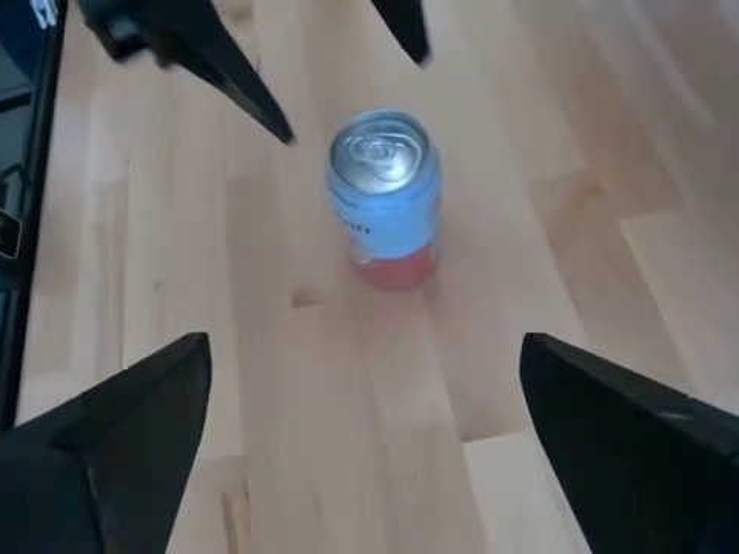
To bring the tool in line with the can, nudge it right.
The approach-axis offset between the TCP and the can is 17.1 cm.
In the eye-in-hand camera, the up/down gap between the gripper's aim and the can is 2.1 cm up.
